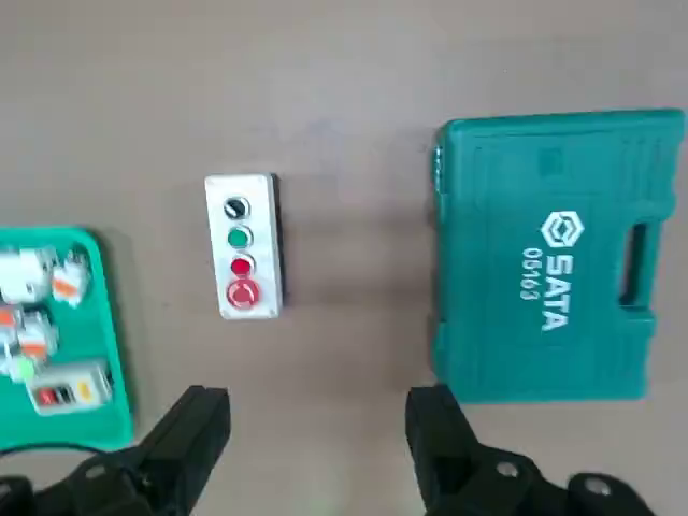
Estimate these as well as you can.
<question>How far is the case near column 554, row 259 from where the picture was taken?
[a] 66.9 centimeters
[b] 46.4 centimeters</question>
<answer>b</answer>
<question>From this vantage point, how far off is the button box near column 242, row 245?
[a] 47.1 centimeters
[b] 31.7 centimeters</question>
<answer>a</answer>
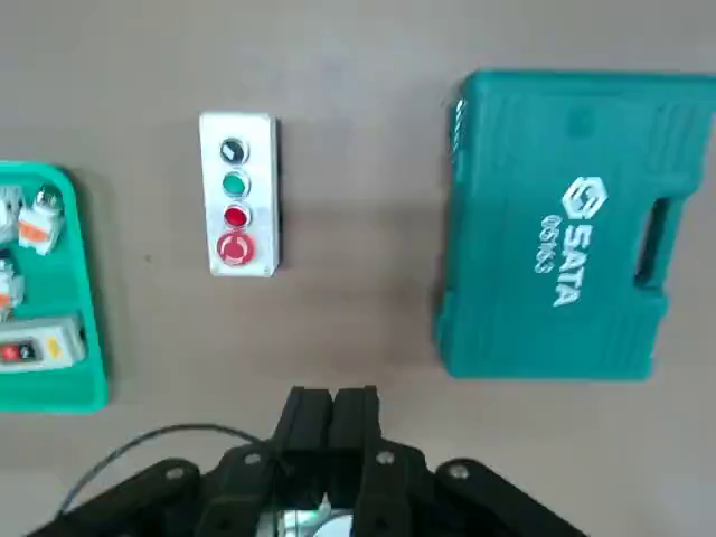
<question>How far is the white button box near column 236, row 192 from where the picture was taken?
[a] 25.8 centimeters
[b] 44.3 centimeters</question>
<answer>b</answer>
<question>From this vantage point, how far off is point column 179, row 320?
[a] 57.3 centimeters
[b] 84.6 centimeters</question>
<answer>a</answer>
